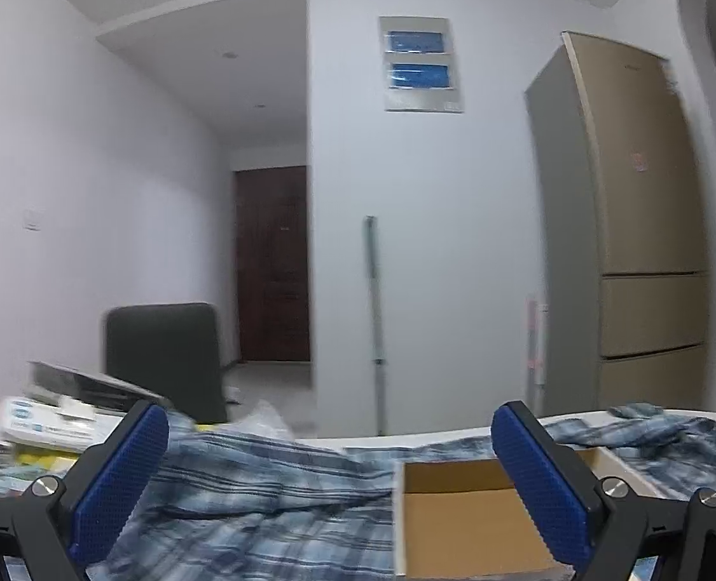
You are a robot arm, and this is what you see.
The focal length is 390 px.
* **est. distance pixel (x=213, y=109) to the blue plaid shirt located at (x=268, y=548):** 355.3 cm
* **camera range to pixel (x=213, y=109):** 306.2 cm
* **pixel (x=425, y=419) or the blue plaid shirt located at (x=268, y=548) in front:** the blue plaid shirt located at (x=268, y=548)
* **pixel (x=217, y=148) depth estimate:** 367.3 cm
